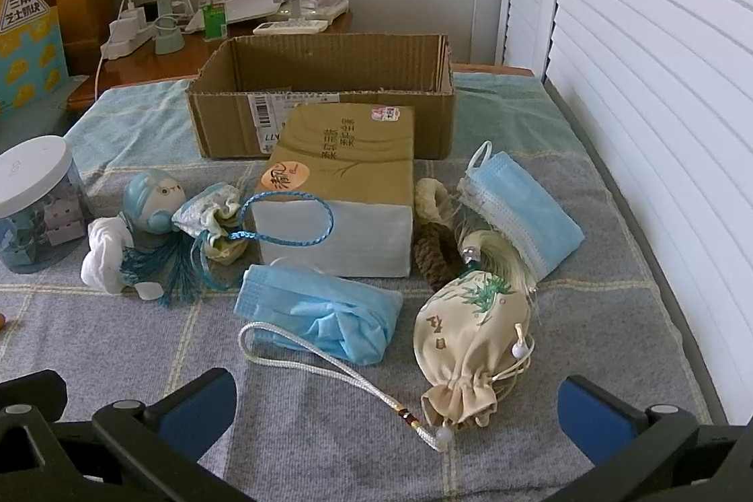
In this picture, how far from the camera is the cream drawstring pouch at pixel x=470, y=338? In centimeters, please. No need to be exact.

25 cm

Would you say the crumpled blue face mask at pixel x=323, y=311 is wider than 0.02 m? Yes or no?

yes

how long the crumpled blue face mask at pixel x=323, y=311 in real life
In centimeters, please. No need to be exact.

9 cm

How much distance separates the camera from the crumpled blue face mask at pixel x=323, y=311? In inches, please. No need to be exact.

10 in

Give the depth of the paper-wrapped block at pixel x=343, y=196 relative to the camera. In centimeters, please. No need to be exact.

28 cm

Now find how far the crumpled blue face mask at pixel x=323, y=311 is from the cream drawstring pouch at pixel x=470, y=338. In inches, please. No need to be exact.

3 in

